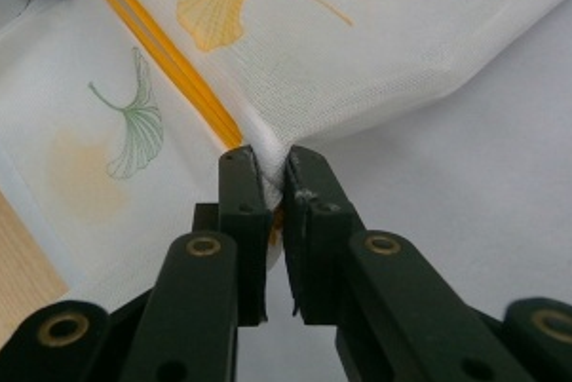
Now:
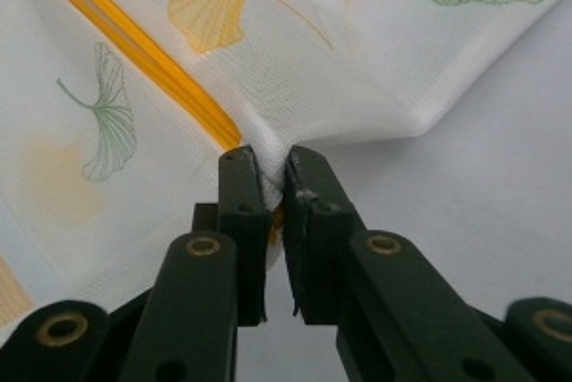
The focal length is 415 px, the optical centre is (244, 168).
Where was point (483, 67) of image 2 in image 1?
[514, 44]
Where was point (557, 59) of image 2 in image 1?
out of view
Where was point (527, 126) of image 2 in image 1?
[561, 99]
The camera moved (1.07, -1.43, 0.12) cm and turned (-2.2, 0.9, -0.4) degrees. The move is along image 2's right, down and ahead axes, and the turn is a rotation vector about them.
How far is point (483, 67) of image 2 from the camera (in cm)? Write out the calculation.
Same point in image 1: (514, 44)
Lens distortion: small
Corrected for the turn = (514, 44) rotated by (2.2, -0.9, 0.4) degrees = (509, 30)
Shift in y = 30 - 67 = -37 px
Pixels from centre = 30 - 168 = -138 px
Depth = (focal length * move down - pixels from centre * move ahead) / shift = (415 * (-1.43) - (-138) * 0.12) / (-37) = (-593.45 - (-16.56)) / (-37) = -576.89 / (-37) = 15.6 cm
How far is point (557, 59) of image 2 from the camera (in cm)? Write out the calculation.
Same point in image 1: out of view, so can't triangulate
Estimated depth ~ 14.8 cm
